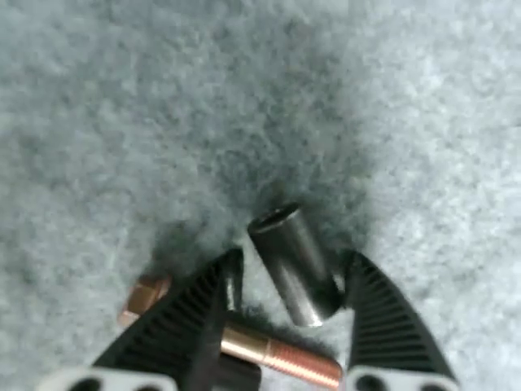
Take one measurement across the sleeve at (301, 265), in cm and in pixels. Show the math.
Real size ≈ 1.9 cm
Opposite edges: (273, 280), (325, 254)
Apparent size = √((325 - 273)² + (280 - 254)²) = 58 px
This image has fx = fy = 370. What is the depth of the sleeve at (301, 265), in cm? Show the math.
Distance = focal length · real size / apparent size = 370 · 1.9 / 58 = 12.1 cm
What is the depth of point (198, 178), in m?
0.124
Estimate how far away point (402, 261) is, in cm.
13.3
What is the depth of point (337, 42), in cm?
11.8
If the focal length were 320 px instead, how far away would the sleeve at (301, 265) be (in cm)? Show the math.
Distance = focal length · real size / apparent size = 320 · 1.9 / 58 = 10.5 cm
